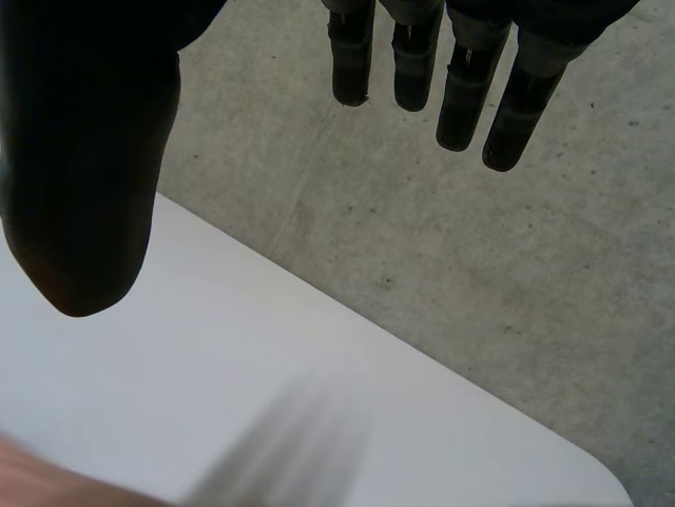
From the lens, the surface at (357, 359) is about 58 cm away.
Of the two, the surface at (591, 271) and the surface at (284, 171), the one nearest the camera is the surface at (591, 271).
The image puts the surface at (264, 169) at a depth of 73 cm.
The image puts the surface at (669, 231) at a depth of 57 cm.
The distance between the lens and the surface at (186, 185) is 79 cm.
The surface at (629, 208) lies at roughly 58 cm from the camera.
